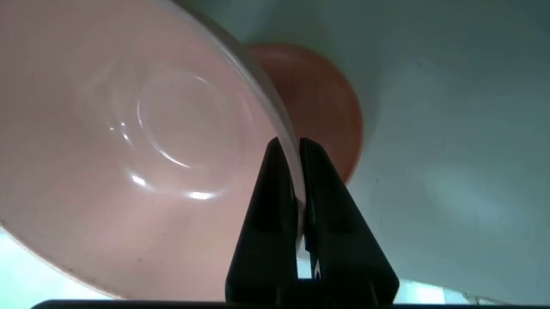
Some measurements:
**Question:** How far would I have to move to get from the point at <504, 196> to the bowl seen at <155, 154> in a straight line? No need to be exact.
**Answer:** 223 mm

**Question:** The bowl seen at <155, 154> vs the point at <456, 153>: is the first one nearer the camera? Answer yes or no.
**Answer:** yes

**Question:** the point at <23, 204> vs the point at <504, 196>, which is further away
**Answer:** the point at <504, 196>

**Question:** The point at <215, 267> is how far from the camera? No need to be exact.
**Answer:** 153 mm

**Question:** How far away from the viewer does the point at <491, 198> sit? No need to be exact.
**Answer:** 181 mm

